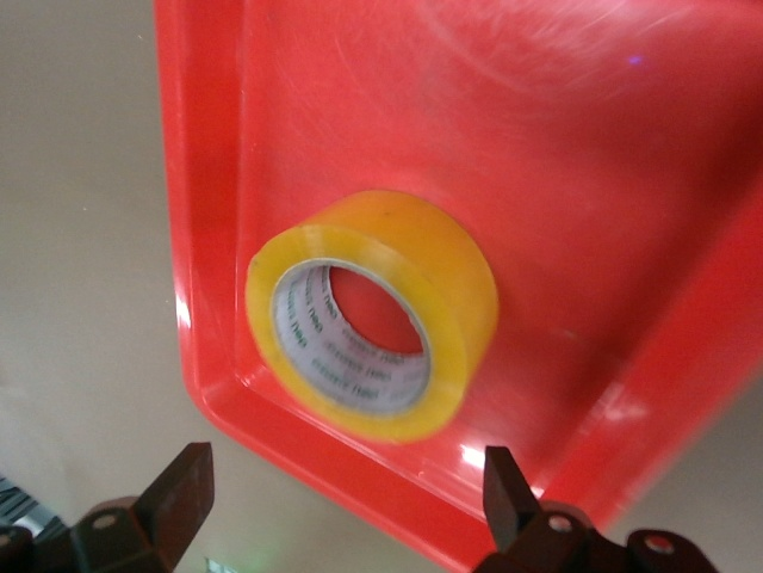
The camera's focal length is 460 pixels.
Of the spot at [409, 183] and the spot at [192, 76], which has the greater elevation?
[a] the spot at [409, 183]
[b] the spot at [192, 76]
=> [b]
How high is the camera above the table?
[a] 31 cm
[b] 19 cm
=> [b]
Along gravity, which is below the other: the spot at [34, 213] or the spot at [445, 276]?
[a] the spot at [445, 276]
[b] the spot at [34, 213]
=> [b]
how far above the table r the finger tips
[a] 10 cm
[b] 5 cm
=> [a]
